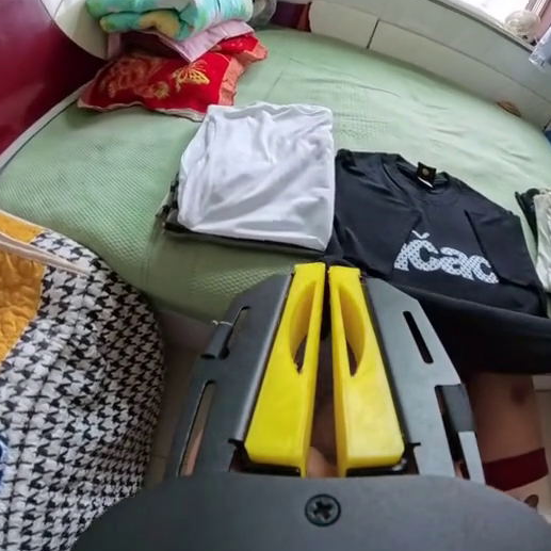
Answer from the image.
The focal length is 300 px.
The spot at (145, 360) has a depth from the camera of 0.681 metres.
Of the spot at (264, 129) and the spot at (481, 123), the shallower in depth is the spot at (264, 129).
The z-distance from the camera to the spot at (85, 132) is 0.711 metres.
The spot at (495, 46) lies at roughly 1.287 metres from the camera.
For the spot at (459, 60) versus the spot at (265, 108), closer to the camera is the spot at (265, 108).
